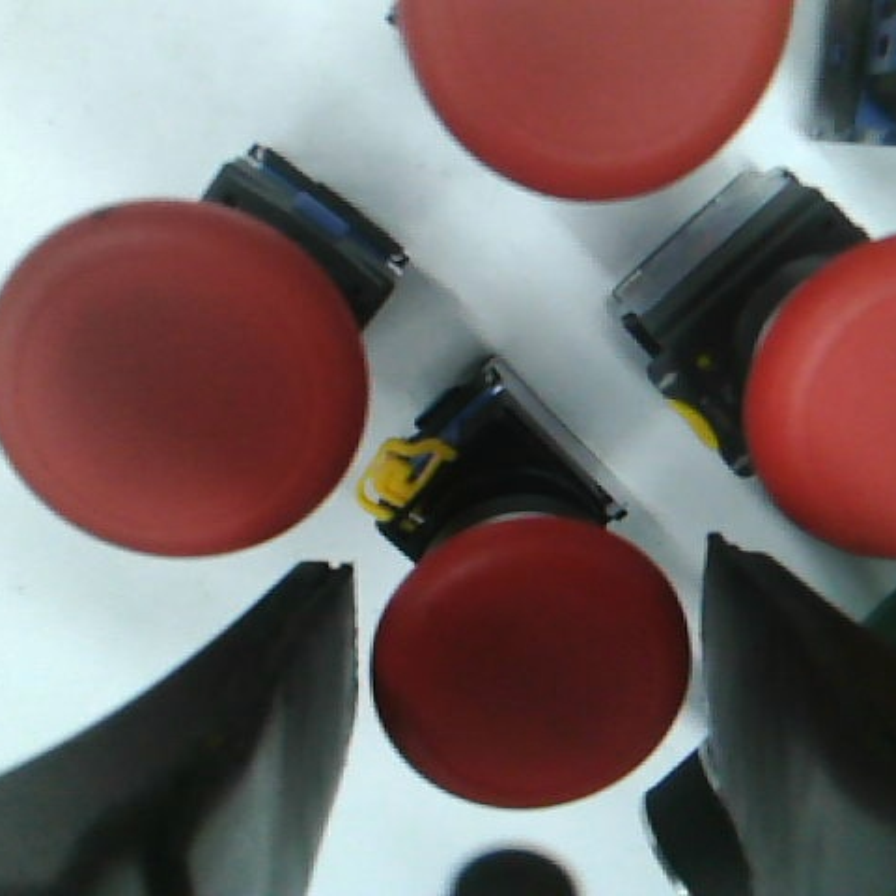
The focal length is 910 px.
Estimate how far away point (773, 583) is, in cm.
10.9
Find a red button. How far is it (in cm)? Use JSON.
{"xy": [176, 381], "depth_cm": 9.2}
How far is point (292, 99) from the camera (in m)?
0.155
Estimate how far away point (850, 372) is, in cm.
9.9
